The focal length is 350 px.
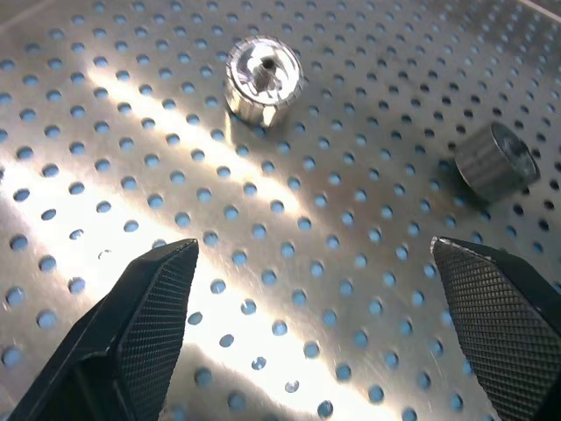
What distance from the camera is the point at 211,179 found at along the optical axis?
0.165 metres

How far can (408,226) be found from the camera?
0.176m

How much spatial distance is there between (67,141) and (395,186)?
0.164 metres

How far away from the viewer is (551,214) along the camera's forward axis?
0.639 ft

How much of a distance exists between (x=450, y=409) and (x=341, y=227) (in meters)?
0.088

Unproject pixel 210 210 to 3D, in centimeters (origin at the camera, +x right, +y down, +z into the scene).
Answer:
(-2.9, 0.1, 15.8)

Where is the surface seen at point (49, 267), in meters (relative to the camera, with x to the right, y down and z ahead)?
(-0.088, 0.023, 0.134)

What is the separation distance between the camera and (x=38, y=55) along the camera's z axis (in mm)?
175

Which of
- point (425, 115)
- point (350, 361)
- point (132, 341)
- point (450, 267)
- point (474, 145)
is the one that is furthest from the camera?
point (425, 115)

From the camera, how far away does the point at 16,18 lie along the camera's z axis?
18.1cm

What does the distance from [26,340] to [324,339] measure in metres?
0.112

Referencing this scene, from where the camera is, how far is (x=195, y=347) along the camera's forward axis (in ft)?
0.434

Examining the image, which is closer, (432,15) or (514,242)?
(514,242)

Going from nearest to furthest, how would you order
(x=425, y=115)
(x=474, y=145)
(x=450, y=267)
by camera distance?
(x=450, y=267) → (x=474, y=145) → (x=425, y=115)

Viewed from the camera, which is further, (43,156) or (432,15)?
(432,15)

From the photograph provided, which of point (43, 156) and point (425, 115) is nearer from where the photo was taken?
point (43, 156)

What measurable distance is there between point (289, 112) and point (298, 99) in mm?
12

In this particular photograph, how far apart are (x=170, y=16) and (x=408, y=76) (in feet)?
0.502

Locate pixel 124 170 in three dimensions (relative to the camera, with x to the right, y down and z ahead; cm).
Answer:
(-6.8, -1.7, 15.7)

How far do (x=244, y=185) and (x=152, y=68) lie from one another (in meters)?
0.083

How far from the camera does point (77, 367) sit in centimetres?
5.5

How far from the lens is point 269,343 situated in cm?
13.9

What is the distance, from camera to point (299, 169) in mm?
177
